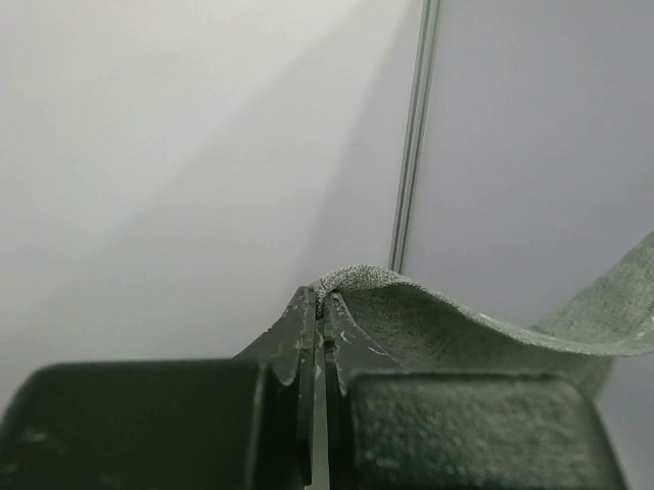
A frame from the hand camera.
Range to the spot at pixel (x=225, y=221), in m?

0.71 m.

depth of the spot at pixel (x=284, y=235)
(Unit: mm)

807 mm.

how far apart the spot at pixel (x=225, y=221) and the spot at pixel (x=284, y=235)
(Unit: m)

0.14 m.

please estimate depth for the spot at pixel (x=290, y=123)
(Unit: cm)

73 cm.

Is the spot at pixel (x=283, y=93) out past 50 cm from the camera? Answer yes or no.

Yes.

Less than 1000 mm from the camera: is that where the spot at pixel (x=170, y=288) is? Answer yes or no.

Yes.

